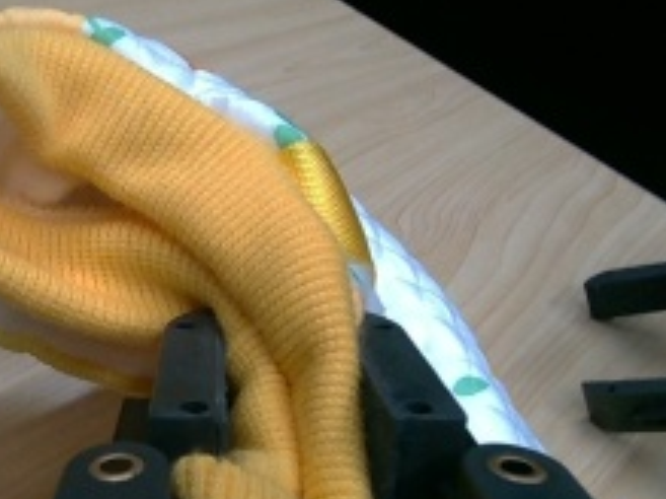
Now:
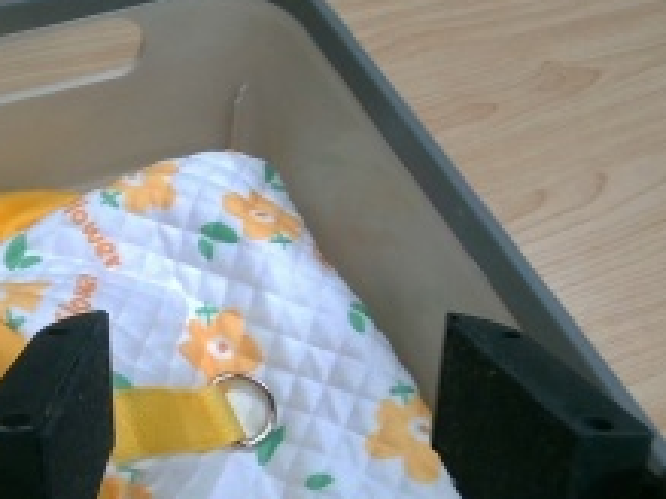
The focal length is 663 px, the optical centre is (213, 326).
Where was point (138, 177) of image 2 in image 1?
out of view
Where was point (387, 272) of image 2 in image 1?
out of view
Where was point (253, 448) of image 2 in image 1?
out of view
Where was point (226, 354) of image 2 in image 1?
out of view
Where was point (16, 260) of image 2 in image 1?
out of view
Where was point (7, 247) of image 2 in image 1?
out of view
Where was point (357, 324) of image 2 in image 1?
out of view
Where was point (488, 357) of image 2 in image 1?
on the gripper
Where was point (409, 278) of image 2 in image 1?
out of view
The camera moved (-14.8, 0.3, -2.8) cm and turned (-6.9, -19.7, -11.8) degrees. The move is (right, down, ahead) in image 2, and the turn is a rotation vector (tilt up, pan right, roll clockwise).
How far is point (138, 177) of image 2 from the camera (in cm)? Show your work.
Same point in image 1: out of view, so can't triangulate
Depth by eye: about 23.4 cm
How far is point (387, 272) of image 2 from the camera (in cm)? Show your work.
Same point in image 1: out of view, so can't triangulate
Depth by eye: about 21.8 cm
